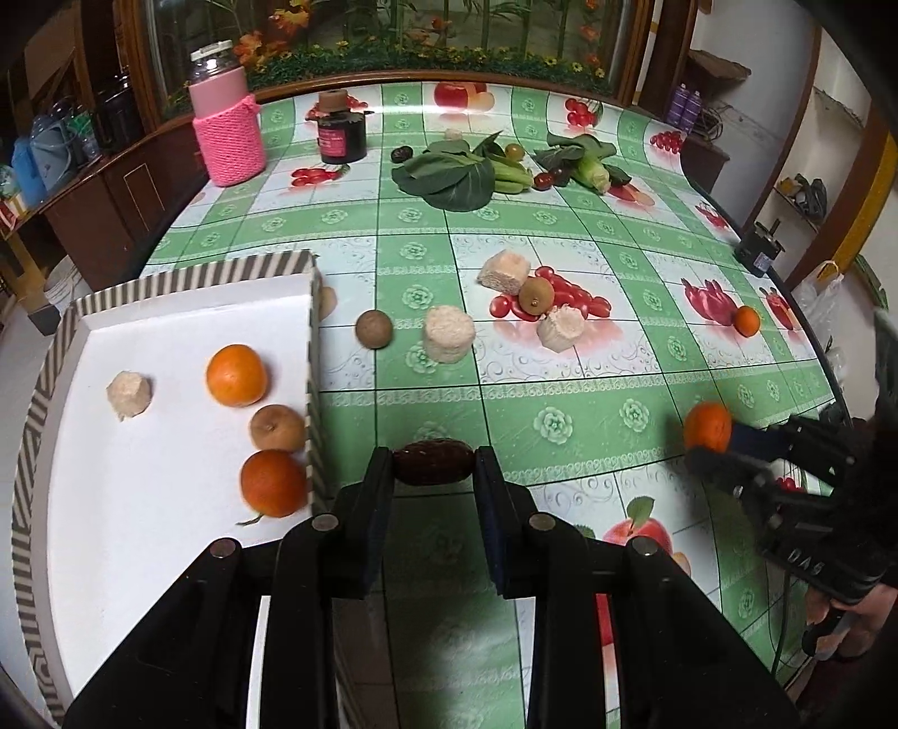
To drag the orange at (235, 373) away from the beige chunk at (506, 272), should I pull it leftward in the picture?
Yes.
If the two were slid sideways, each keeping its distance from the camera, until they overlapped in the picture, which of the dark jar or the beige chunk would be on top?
The beige chunk.
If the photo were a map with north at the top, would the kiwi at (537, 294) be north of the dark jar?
No.
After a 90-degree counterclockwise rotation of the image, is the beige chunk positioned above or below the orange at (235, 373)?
Above.
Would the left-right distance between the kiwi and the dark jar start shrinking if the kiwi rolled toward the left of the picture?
Yes.
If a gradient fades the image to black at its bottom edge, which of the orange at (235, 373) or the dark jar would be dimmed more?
The orange.
